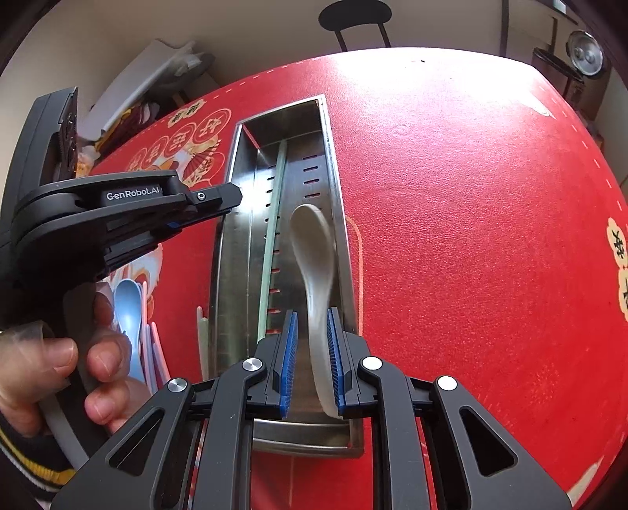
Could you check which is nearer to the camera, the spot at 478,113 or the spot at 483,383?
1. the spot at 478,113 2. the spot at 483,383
2

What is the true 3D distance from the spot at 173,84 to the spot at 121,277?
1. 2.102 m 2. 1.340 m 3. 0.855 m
3

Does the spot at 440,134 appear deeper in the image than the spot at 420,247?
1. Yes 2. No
1

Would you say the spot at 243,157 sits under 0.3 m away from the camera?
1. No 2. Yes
2

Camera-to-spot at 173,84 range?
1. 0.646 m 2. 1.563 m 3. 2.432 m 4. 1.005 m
1

